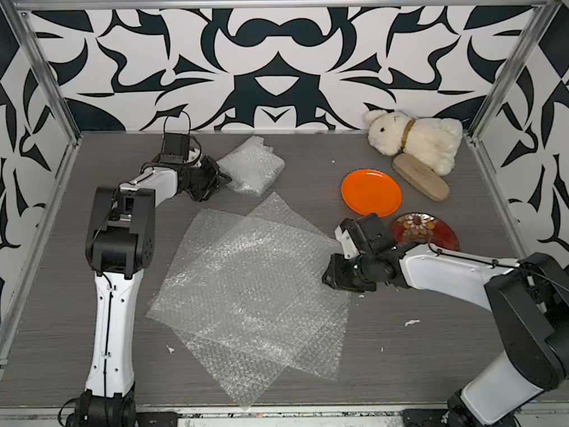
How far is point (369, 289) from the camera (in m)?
0.855
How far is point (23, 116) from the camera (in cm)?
103.4
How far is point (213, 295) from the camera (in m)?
0.913
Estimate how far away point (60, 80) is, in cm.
113.7
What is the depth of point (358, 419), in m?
0.786
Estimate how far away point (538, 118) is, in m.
1.009
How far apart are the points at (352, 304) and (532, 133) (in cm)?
61.3
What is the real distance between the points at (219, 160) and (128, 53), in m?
0.352
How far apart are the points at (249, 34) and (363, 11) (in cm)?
27.3
